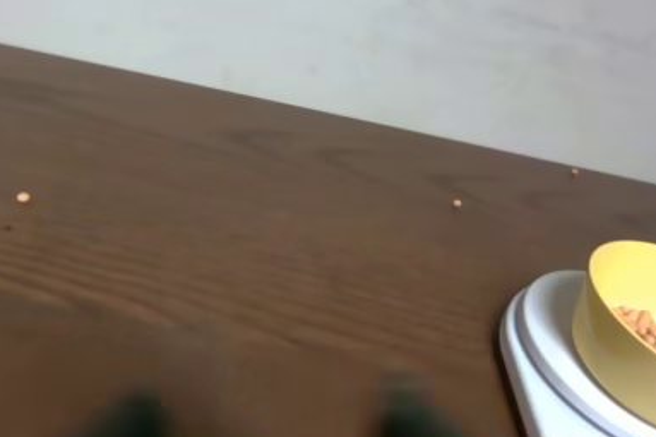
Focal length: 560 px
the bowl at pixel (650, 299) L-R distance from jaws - 9.1 in to the right.
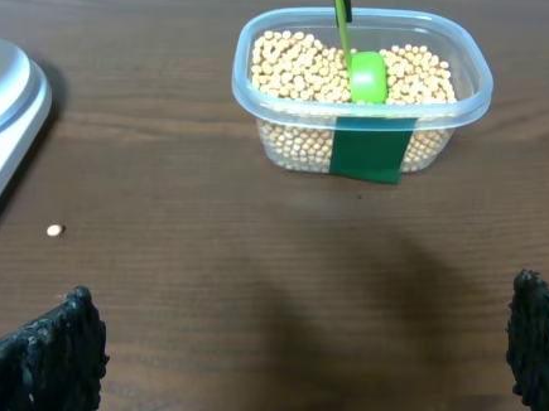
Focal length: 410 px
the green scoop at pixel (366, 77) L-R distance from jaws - 1.8 in to the right.
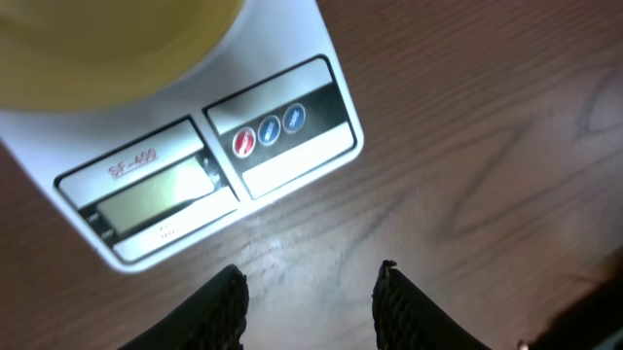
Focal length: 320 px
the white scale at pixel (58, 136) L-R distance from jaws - 4.3 in to the left.
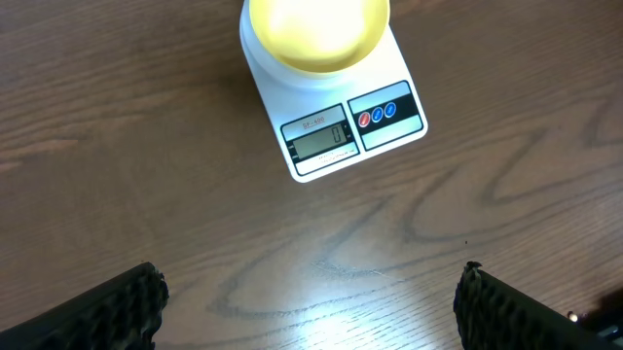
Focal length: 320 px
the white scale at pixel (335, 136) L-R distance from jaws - 0.9 in to the right.
